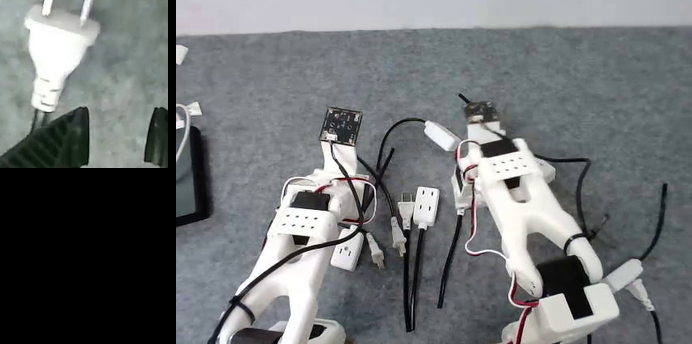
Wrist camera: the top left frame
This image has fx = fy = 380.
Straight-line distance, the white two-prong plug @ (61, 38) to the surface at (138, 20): 3.1cm.
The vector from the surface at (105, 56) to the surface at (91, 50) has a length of 0.6cm.
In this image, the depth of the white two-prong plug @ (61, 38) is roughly 13.7cm.
